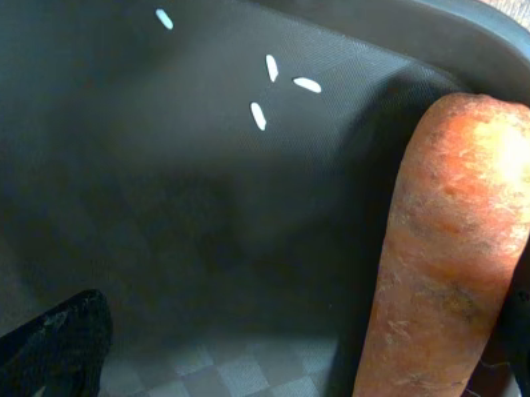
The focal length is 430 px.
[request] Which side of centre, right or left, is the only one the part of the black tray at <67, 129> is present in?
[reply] left
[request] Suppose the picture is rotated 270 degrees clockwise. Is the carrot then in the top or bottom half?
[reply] top
